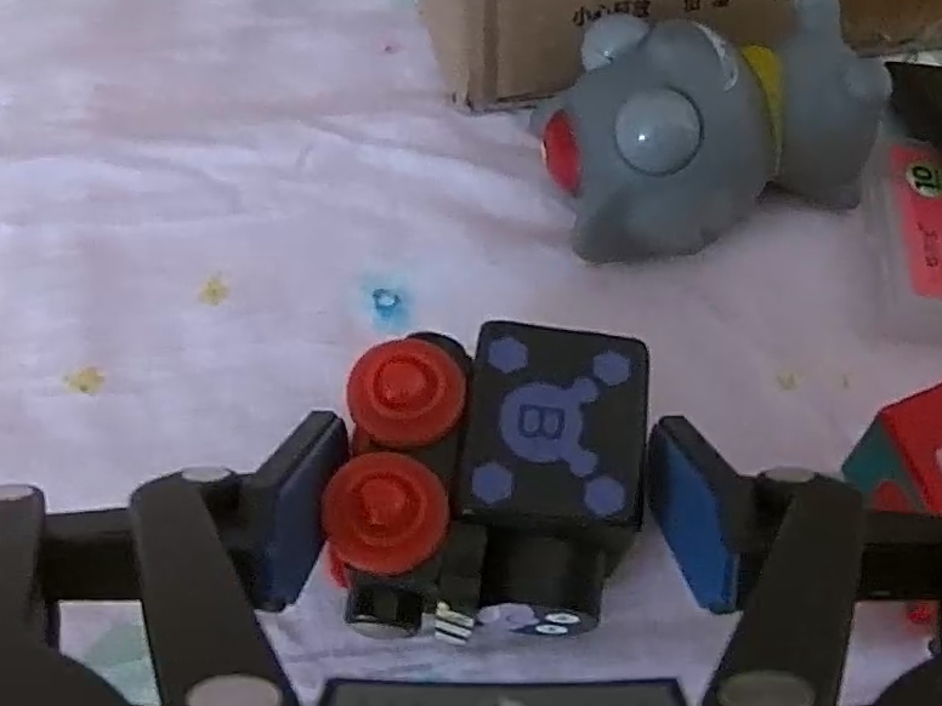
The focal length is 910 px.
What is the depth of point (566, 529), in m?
0.128
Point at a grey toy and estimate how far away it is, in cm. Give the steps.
Pixel: (676, 124)
Edge pixels: (701, 25), (726, 229)
Apparent size = √((726 - 701)² + (229 - 25)²) = 206 px
True size ≈ 4.2 cm
Depth = focal length · true size / apparent size = 910 · 4.2 / 206 = 18.6 cm
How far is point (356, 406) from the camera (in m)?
0.135
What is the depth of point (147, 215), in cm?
19.6
